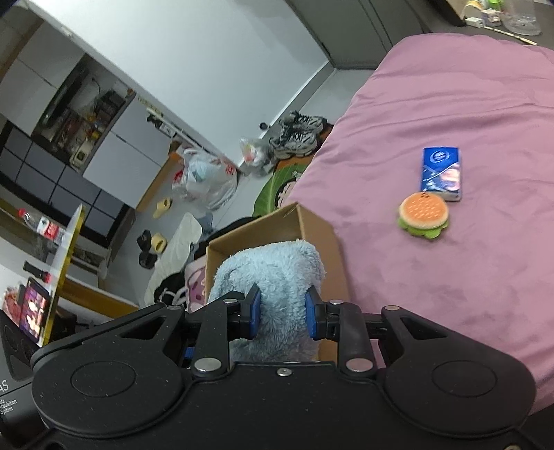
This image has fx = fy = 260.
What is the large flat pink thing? A bedsheet.
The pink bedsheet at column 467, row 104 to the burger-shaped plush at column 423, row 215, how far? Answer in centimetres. Around 21 centimetres
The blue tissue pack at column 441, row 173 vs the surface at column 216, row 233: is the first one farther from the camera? No
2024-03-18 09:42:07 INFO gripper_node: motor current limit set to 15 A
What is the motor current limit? The motor current limit is 15 A.
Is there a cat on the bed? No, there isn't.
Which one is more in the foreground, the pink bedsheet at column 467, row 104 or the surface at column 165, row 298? The pink bedsheet at column 467, row 104
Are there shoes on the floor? Yes, there are shoes on the floor.
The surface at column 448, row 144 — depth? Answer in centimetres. Around 28 centimetres
